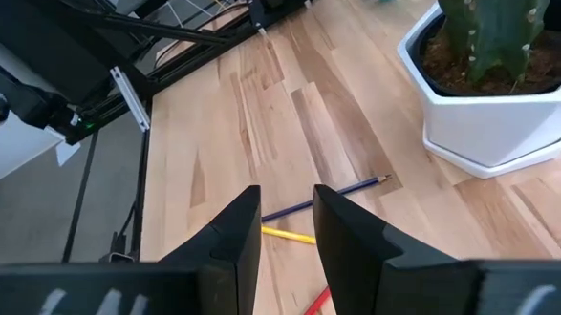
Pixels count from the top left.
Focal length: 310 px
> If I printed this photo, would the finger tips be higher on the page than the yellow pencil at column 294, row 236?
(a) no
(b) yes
(b)
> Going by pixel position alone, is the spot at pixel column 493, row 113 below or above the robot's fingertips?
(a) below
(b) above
(b)
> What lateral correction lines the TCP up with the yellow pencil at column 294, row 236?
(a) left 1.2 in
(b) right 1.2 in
(b)
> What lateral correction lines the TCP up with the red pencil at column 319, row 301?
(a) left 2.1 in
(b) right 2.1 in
(b)
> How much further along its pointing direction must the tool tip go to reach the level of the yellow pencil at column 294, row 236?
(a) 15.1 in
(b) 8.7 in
(b)
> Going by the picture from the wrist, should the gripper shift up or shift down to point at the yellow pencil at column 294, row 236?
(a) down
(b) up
(a)
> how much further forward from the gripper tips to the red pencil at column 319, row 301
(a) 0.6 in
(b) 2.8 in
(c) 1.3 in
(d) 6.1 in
(d)
